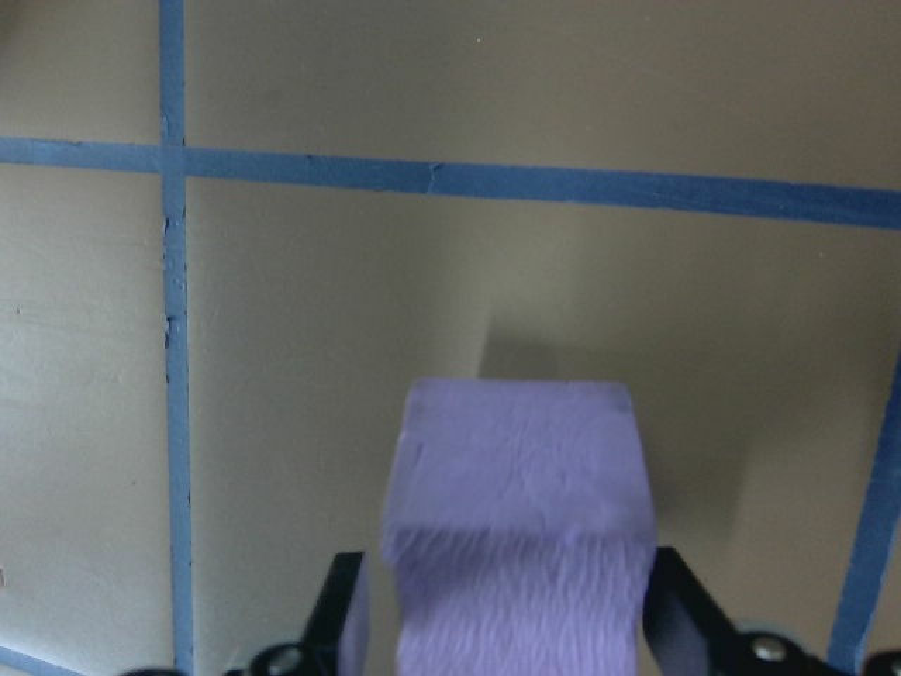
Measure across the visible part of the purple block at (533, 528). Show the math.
Real size ≈ 5.6 cm
Endpoints: (385, 528), (653, 528)
Size in pixels = 653 − 385 = 268 px
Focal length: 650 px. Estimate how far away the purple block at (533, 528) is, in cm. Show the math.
Distance = focal length × real size ÷ size in pixels = 650 × 5.6 ÷ 268 = 13.6 cm
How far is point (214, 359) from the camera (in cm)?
23.8
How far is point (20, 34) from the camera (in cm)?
23.5
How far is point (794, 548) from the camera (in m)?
0.192
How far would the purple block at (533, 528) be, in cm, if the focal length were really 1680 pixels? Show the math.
Distance = focal length × real size ÷ size in pixels = 1680 × 5.6 ÷ 268 = 35.1 cm
